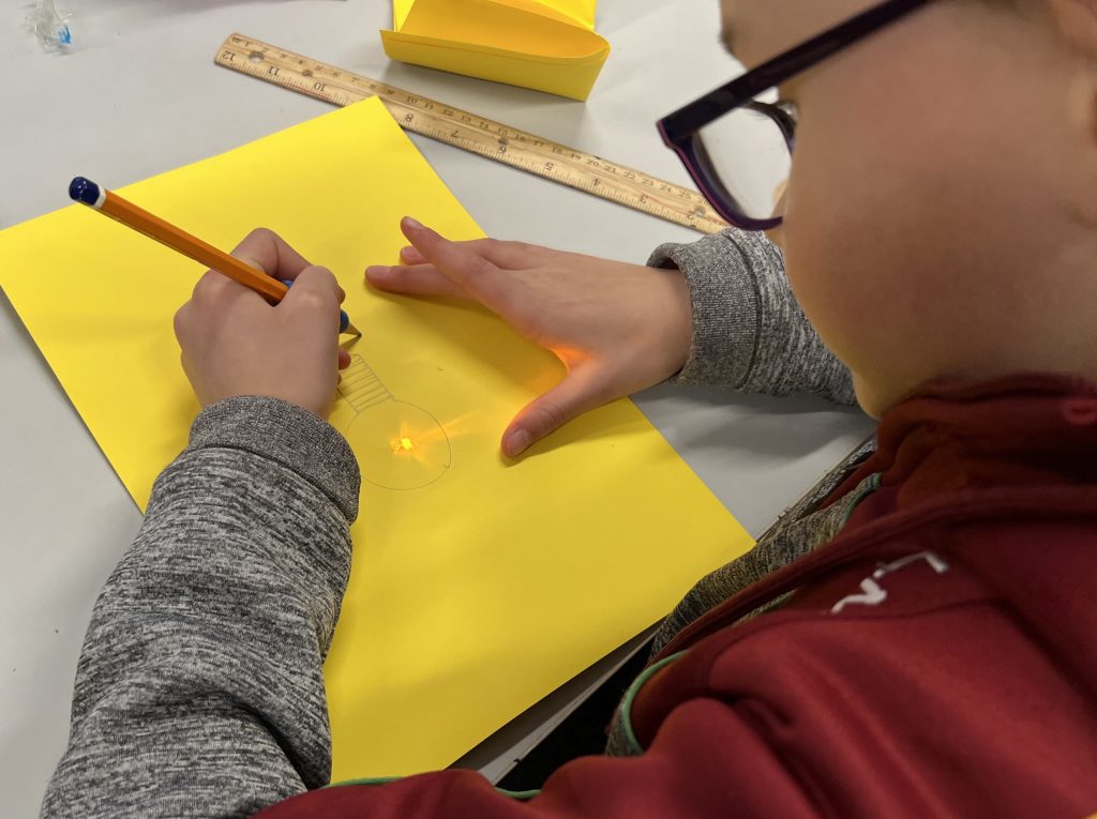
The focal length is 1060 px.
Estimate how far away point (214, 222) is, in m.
0.51
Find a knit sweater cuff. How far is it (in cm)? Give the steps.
Position in the image: (284, 442)
Edge pixels: (208, 407), (361, 480)
Size in the image = sqrt((361 - 208)^2 + (480 - 407)^2) = 170 px
True size: about 6.9 cm
Depth = focal length * true size / size in the image = 1060 * 6.9 / 170 = 43.0 cm
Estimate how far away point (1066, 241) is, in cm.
29.2
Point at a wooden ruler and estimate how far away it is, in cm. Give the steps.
Position in the image: (474, 135)
Edge pixels: (224, 47), (724, 223)
Size in the image = sqrt((724 - 224)^2 + (223 - 47)^2) = 530 px
True size: about 28.1 cm
Depth = focal length * true size / size in the image = 1060 * 28.1 / 530 = 56.2 cm
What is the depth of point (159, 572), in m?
0.39
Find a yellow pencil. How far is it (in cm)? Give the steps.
Position in the image: (185, 242)
Edge pixels: (70, 185), (359, 334)
Size in the image = sqrt((359 - 70)^2 + (334 - 185)^2) = 325 px
True size: about 13.4 cm
Depth = focal length * true size / size in the image = 1060 * 13.4 / 325 = 43.7 cm
